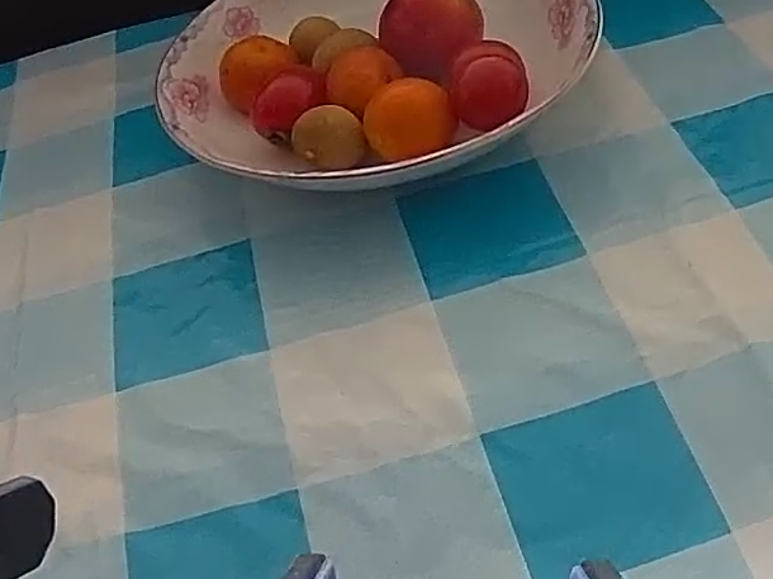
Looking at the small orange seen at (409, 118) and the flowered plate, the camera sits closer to the small orange.
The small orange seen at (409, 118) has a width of 3.2 cm.
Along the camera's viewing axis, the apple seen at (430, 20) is 35.2 cm out.
